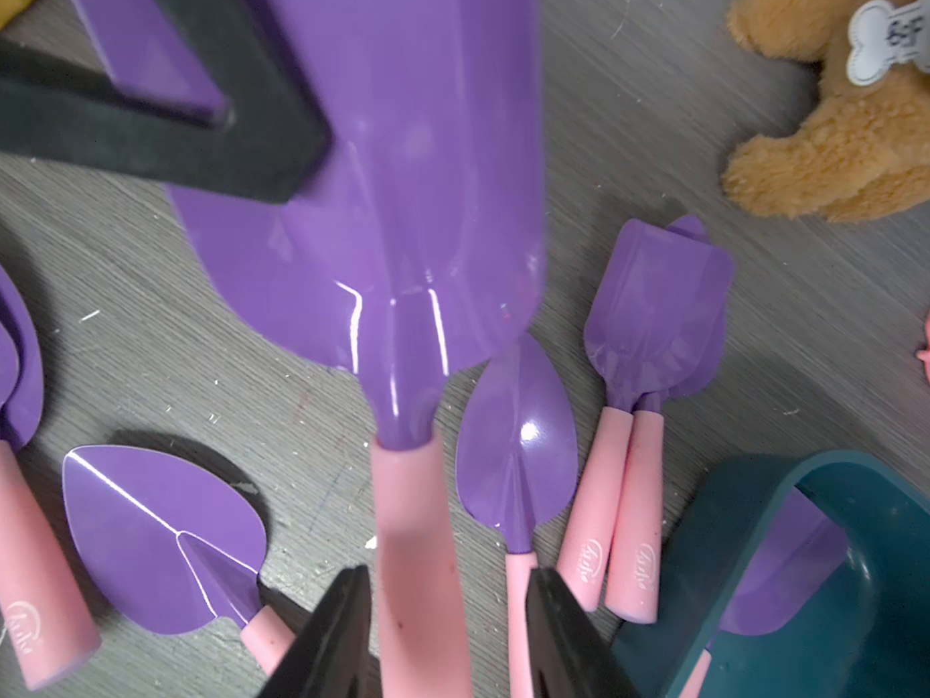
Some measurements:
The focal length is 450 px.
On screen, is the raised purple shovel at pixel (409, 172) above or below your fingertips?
In the shot, the raised purple shovel at pixel (409, 172) is above the fingertips.
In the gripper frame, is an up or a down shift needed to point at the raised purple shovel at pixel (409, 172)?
It's up in the gripper's frame.
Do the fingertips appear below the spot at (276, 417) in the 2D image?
Yes.
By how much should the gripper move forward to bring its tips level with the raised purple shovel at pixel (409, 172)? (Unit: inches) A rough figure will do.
1 inch.
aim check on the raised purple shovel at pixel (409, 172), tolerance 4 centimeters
No.
